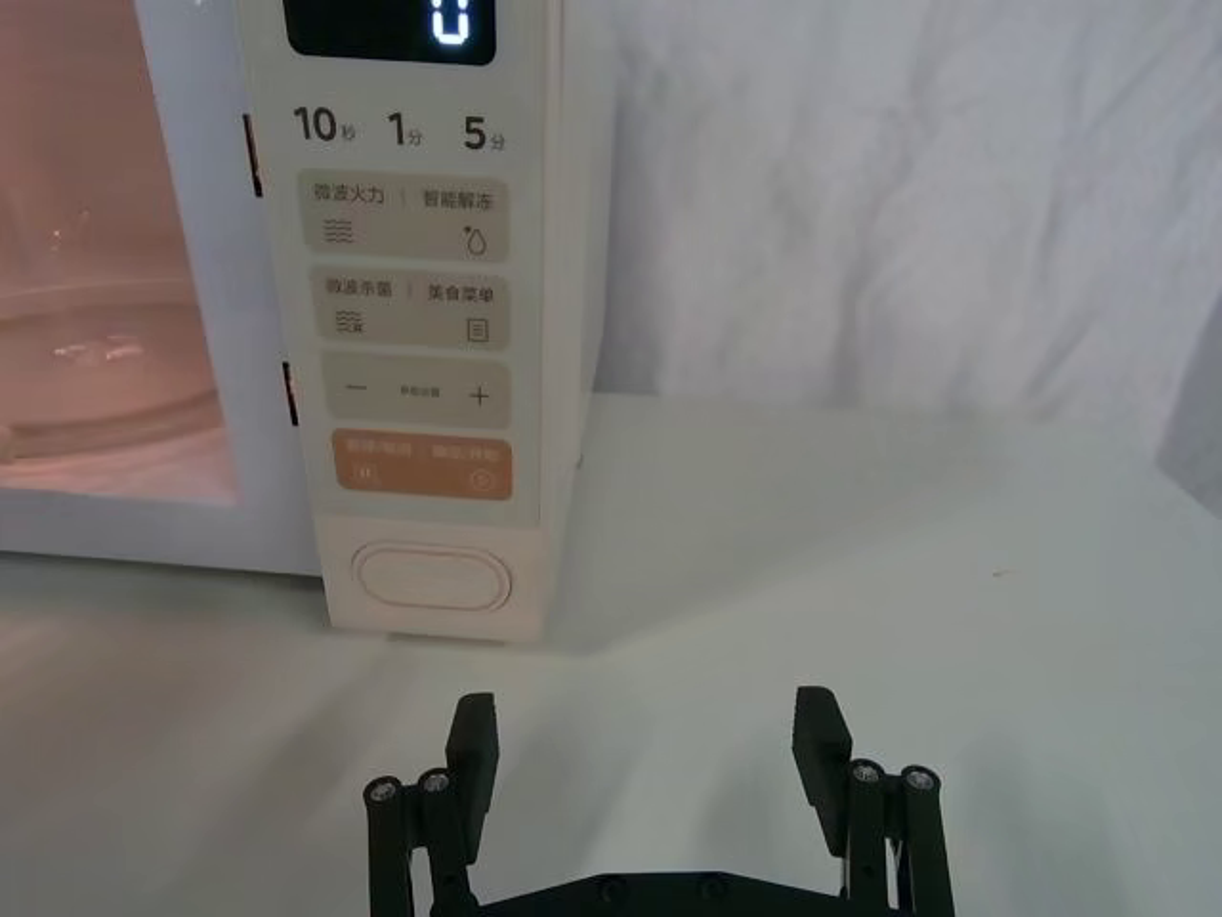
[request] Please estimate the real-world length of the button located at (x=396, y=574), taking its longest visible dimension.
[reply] approximately 56 millimeters
